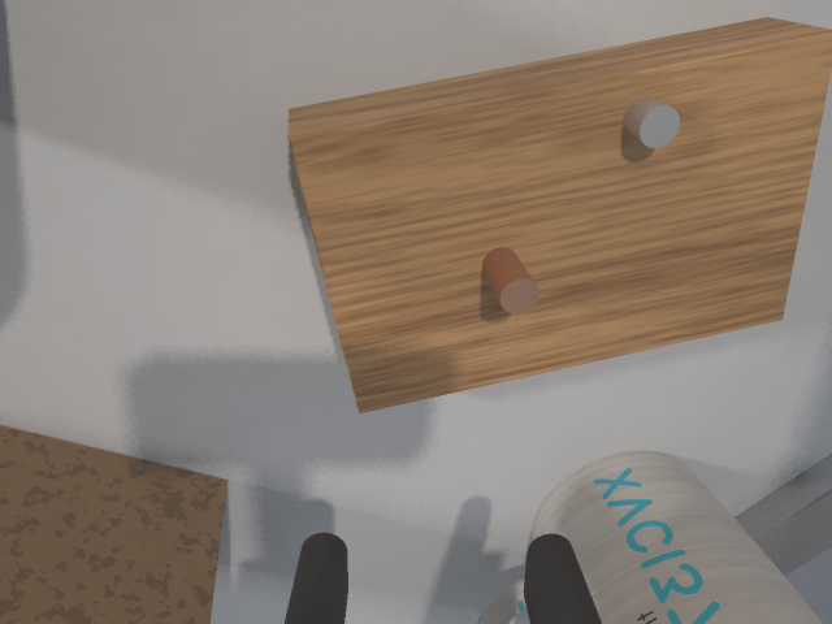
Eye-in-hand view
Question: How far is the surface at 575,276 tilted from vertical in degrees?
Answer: Approx. 90 degrees

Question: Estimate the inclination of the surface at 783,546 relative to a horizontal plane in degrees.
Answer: Approx. 0 degrees

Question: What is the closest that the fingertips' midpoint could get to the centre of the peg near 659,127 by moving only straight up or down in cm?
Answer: Approx. 11 cm

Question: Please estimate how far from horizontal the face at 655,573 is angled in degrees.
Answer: Approx. 87 degrees

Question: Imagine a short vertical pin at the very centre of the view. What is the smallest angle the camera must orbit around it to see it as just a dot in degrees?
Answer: Approx. 33 degrees

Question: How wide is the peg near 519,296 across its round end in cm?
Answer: Approx. 1 cm

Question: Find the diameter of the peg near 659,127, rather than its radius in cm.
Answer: Approx. 1 cm

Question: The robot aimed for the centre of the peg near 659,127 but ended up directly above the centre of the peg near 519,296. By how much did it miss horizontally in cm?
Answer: Approx. 5 cm

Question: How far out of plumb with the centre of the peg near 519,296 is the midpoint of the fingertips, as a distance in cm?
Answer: Approx. 7 cm

